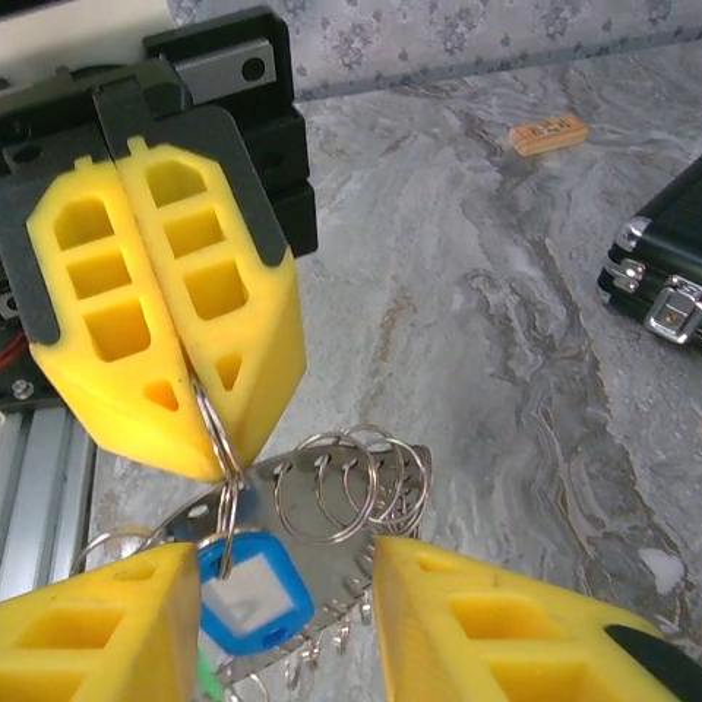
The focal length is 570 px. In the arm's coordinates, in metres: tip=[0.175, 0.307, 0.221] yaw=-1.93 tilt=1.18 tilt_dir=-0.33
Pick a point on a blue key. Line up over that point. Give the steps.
Blue key: at (247, 593)
Going straight down, the gripper lands at: (294, 602)
Error right in the image ≈ -0.008 m
Error up in the image ≈ 0.002 m
Image right, in the arm's axes = (cos(yaw), sin(yaw)) = (cos(-1.93), sin(-1.93)) = (-0.352, -0.936)
Image up, in the arm's axes = (-sin(yaw), cos(yaw)) = (0.936, -0.352)
Move = error right · image right + error up · image up = -0.008 · (-0.352, -0.936) + 0.002 · (0.936, -0.352) = (0.005, 0.007) m
Target = tip + move = (0.175, 0.307) + (0.005, 0.007) = (0.180, 0.314) m
Distance to move = √(0.005² + 0.007²) = 0.009 m
Lined up already (within 0.02 m)? 0.009 < 0.02, so yes
